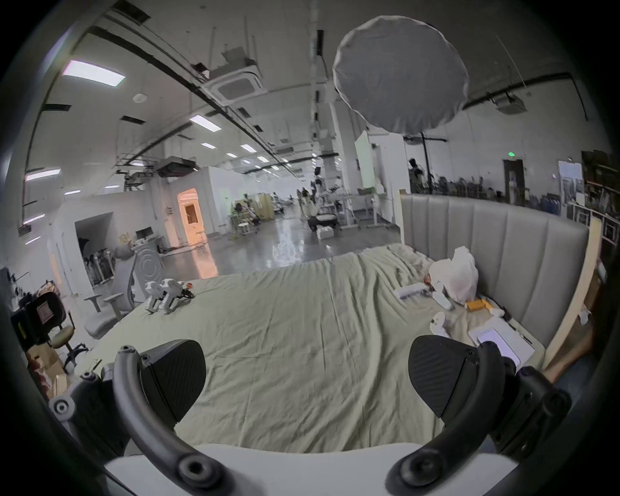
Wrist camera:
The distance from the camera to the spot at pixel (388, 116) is 94 centimetres.
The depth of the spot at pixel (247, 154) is 709 centimetres.
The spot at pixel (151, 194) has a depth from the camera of 548 centimetres.
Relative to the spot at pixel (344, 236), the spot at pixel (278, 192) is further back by 389 centimetres.
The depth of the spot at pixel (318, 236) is 369 centimetres.
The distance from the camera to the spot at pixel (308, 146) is 727 centimetres.
